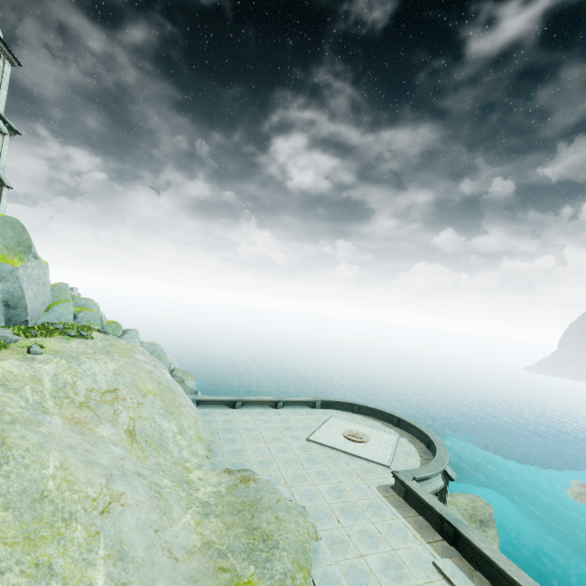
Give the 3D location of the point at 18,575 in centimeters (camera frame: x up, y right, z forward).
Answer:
(-641, -622, 665)

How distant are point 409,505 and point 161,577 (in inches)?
463

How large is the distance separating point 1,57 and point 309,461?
39093 millimetres

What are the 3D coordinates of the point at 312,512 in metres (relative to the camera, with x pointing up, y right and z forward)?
(-10.06, 0.90, 13.44)

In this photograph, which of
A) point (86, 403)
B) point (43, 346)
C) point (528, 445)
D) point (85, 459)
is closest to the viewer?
point (85, 459)

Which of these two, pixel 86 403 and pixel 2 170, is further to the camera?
pixel 2 170

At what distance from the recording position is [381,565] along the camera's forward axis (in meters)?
11.0

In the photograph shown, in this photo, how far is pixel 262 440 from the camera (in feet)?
64.6

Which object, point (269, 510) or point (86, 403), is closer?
point (269, 510)

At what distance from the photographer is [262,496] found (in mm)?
13398

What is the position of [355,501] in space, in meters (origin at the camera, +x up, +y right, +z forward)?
(-10.38, 3.12, 14.59)

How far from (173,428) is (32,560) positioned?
9610mm

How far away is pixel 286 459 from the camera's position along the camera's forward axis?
699 inches

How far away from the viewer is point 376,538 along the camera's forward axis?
12.3 m

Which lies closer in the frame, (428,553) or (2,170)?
(428,553)

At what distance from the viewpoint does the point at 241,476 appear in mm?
15023

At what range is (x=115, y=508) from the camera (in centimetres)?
963

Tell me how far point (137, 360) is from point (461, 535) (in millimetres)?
19706

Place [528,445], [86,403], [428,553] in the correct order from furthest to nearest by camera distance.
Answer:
[528,445]
[86,403]
[428,553]

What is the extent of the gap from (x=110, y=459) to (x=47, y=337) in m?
10.1

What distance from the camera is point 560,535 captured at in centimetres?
3281

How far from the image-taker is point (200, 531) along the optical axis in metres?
10.8

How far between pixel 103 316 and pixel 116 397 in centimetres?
1383
